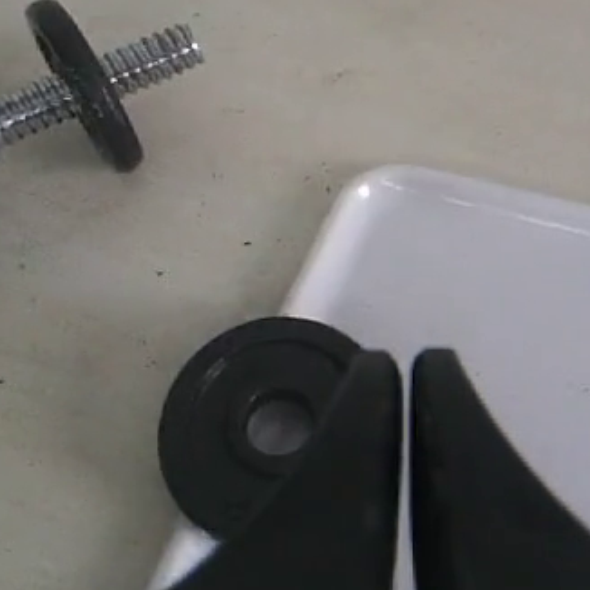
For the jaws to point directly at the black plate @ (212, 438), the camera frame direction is down.
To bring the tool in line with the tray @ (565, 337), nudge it right.
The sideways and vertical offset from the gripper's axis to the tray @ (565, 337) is 70 millimeters right and 135 millimeters down.
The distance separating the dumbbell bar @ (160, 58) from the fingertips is 343 millimeters.
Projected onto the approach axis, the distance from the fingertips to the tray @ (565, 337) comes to 242 millimeters.
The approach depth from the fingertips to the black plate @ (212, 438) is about 186 millimeters.
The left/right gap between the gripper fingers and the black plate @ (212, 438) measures 75 millimeters left.
